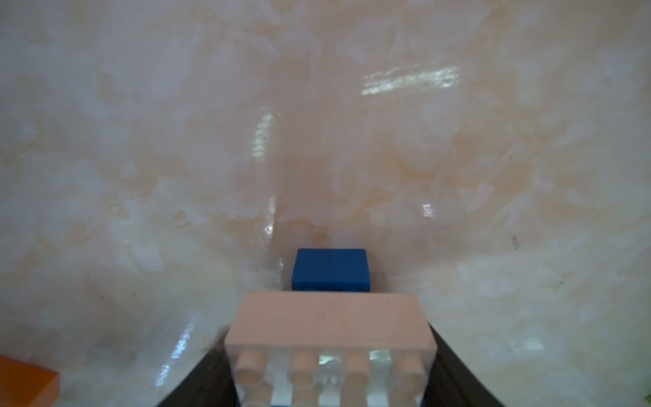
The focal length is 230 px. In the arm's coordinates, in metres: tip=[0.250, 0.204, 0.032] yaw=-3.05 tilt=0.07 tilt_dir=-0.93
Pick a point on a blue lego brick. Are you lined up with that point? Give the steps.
Blue lego brick: at (326, 269)
Going straight down, the gripper lands at: (327, 286)
Gap right in the picture ≈ 0.000 m
Gap up in the picture ≈ 0.022 m
Picture right, in the arm's axes = (cos(yaw), sin(yaw)) = (cos(-3.05), sin(-3.05)) = (-0.996, -0.091)
Picture up, in the arm's axes = (-sin(yaw), cos(yaw)) = (0.091, -0.996)
Move = gap right * picture right + gap up * picture up = 0.000 * (-0.996, -0.091) + 0.022 * (0.091, -0.996) = (0.002, -0.022) m
Target = tip + move = (0.250, 0.204) + (0.002, -0.022) = (0.252, 0.182) m
Length of the move = sqrt(0.002^2 + (-0.022)^2) = 0.022 m
Lined up (within 0.02 m)? 0.022 >= 0.02, so no
